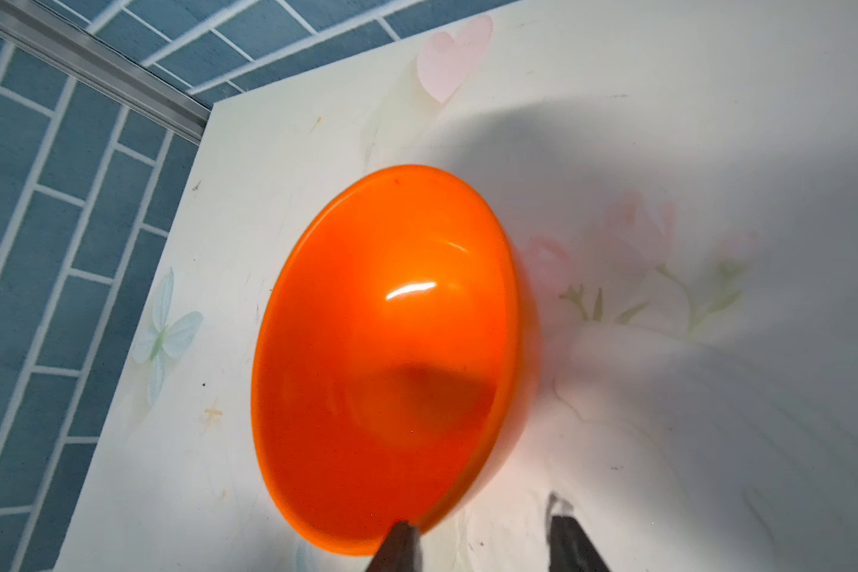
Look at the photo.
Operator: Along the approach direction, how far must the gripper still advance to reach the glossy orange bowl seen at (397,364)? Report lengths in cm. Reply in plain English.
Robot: Approx. 7 centimetres.
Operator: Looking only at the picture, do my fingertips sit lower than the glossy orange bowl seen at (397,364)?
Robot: Yes.
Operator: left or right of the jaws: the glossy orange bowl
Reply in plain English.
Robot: Left for the glossy orange bowl.
